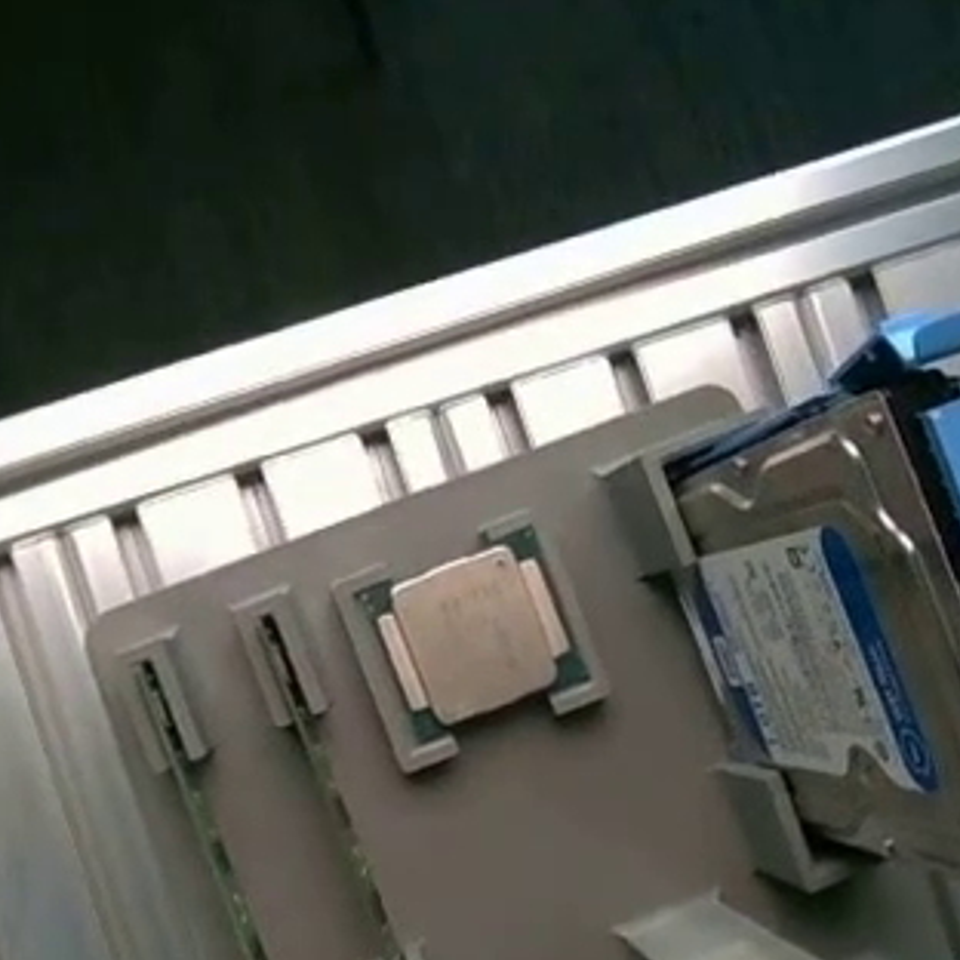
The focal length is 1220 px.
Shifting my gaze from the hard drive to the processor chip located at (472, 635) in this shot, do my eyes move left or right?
left

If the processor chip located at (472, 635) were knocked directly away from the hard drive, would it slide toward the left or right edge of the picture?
left

